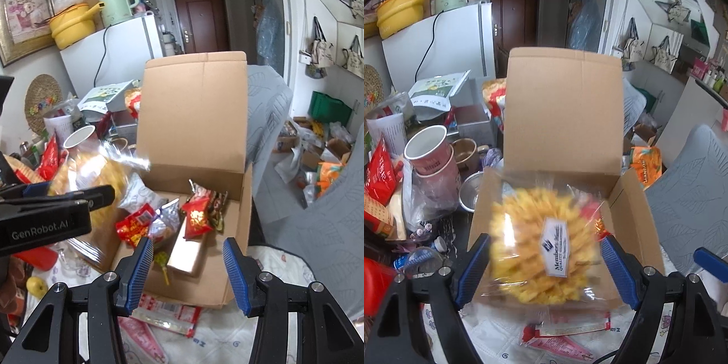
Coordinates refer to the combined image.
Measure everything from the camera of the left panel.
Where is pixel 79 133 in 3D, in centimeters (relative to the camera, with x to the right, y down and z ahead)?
(-25.6, -12.5, 39.2)

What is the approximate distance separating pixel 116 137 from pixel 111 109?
0.10 m

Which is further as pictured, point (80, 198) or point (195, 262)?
point (195, 262)

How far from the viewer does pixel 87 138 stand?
1.147 ft

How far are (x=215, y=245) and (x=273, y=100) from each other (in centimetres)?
34.4

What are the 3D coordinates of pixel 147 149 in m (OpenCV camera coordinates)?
(-0.072, -0.069, 0.375)

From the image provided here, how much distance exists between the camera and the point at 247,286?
68mm

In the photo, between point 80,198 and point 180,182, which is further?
point 180,182

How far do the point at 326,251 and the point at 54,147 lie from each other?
85.2 centimetres

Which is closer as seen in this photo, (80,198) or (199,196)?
(80,198)

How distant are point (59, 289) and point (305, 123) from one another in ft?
7.20

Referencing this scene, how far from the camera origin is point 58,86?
54.5cm

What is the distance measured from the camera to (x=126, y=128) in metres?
0.50

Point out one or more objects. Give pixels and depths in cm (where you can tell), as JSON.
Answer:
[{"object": "bag", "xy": [103, 174]}, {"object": "white pouch", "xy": [141, 195], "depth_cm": 35.2}, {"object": "apple", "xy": [36, 286]}, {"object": "box", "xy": [191, 109], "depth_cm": 33.4}, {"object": "tan carton", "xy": [188, 251], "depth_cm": 28.4}, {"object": "silver packet", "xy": [165, 221], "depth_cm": 30.8}]

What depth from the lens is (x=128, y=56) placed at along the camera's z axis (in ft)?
2.26

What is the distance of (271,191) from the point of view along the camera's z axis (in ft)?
4.04

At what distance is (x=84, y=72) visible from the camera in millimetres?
706

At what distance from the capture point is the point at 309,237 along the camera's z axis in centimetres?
43.2
